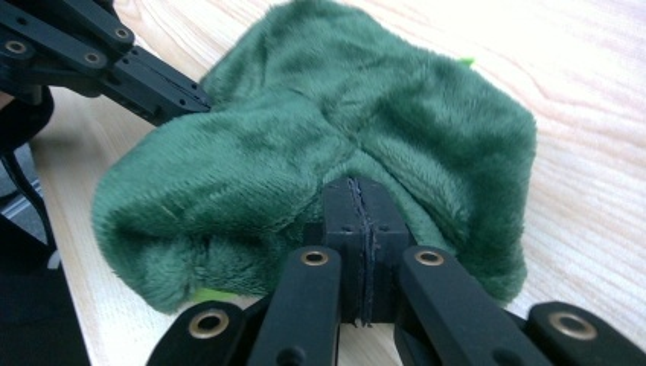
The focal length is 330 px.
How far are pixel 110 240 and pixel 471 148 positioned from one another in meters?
0.117

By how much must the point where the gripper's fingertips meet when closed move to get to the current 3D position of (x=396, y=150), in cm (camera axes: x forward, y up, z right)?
(0.2, 1.8, 1.7)

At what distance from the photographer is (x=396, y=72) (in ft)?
0.431

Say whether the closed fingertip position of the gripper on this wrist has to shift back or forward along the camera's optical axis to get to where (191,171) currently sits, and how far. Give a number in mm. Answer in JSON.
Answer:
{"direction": "back", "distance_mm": 18}

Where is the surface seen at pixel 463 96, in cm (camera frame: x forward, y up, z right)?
(12.3, 3.2, 5.3)

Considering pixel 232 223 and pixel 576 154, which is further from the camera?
pixel 576 154

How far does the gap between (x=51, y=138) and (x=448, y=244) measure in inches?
11.26

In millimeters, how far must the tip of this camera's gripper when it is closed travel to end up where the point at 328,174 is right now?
12

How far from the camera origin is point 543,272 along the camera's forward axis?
0.423 feet

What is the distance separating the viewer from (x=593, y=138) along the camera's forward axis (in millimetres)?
152

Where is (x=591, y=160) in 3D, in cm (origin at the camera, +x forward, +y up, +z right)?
(14.7, 1.0, 12.1)

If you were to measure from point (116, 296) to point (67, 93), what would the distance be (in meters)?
0.200

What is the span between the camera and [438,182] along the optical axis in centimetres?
11.7

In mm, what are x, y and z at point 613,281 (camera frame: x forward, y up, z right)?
(122, -37, 108)

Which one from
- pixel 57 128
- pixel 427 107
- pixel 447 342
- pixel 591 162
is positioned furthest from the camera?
pixel 57 128

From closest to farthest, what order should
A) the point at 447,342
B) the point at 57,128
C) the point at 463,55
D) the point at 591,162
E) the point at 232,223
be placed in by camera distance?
the point at 447,342, the point at 232,223, the point at 591,162, the point at 463,55, the point at 57,128

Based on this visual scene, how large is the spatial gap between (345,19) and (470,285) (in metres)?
0.136

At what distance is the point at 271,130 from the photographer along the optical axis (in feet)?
0.421

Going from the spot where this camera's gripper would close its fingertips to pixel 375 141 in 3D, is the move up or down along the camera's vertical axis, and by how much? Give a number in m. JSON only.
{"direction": "up", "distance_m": 0.021}

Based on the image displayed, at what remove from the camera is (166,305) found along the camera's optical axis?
10.2 centimetres

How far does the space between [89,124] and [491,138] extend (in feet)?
0.873

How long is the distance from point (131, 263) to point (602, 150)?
0.193 m

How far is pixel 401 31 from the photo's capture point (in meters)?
0.219

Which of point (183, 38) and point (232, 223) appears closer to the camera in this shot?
point (232, 223)

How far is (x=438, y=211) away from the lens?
10.3 cm

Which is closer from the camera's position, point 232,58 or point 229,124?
point 229,124

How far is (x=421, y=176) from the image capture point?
0.114 m
